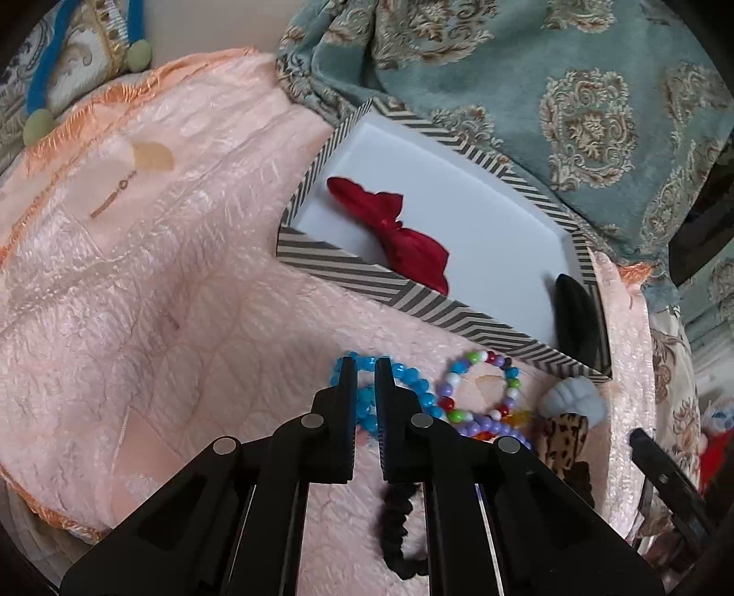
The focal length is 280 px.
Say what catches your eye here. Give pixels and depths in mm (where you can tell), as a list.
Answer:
- blue bead bracelet (421, 385)
- striped box (404, 294): 164 mm

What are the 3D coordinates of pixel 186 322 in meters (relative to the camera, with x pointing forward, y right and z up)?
(0.134, -0.098, -0.012)

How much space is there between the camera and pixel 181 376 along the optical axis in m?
0.121

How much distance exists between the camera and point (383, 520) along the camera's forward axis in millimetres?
115

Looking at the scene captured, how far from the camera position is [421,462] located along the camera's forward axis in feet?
0.221

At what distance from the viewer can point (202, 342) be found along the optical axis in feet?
0.436

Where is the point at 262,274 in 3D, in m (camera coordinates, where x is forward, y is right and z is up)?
(0.164, -0.061, 0.016)

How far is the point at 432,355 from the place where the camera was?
18.1 centimetres

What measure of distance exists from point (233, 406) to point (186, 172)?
0.190m

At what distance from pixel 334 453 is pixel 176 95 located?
0.377m

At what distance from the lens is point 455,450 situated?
2.58 inches

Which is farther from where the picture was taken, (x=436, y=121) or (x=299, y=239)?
(x=436, y=121)

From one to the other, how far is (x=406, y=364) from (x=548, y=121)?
1.327 feet

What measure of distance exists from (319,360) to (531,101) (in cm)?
43.2

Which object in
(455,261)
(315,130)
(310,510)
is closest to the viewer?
(310,510)

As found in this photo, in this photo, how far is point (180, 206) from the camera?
143mm

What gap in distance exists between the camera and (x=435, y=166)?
284mm

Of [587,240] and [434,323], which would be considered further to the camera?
[587,240]
